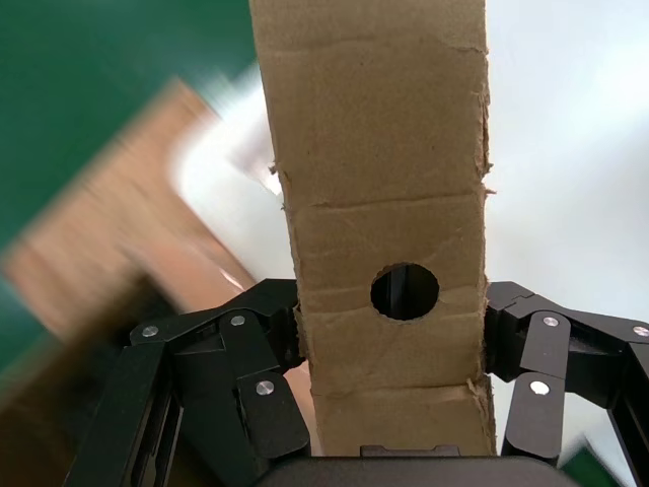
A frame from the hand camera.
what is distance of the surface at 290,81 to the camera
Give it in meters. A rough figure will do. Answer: 0.10 meters
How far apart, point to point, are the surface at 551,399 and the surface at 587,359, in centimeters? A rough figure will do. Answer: 3 centimeters
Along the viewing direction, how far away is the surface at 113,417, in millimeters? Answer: 87 millimeters
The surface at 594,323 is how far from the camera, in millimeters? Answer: 112 millimeters
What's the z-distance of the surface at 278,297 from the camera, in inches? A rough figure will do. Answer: 5 inches
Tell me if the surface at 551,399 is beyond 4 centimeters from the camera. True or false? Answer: true
